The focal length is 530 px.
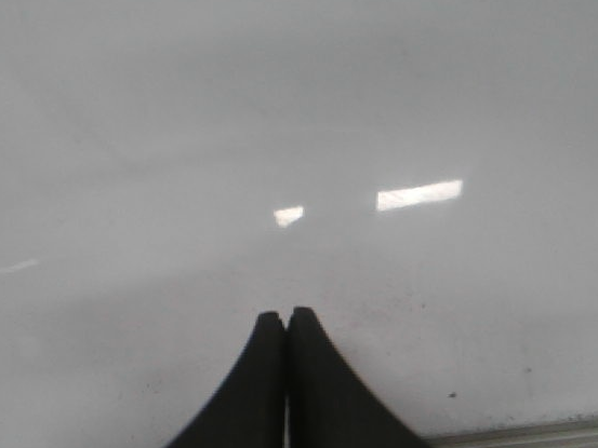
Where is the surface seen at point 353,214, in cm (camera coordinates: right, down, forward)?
(1.8, -0.3, 17.6)

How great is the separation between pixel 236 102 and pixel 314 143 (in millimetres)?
29

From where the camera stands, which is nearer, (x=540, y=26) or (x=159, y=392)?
(x=540, y=26)

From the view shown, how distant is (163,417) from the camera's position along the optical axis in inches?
7.38

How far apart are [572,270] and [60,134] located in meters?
0.17

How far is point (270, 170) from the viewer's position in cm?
17.6

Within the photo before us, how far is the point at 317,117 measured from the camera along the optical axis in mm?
173

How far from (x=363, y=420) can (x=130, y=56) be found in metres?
0.14

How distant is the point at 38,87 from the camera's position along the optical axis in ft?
0.58

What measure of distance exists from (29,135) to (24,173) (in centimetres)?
1.3

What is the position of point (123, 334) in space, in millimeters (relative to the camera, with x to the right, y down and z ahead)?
(-61, 38, 185)

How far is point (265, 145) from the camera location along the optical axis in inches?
6.87

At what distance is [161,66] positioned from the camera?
0.569 feet

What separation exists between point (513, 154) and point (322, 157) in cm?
6.1

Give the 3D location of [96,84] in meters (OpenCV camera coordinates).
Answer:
(-0.068, -0.047, 0.175)

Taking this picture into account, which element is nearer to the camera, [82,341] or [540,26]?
[540,26]

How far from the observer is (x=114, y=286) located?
0.600ft

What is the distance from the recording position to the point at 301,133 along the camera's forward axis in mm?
174

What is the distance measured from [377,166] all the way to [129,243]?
3.47 inches

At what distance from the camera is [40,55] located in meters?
0.17
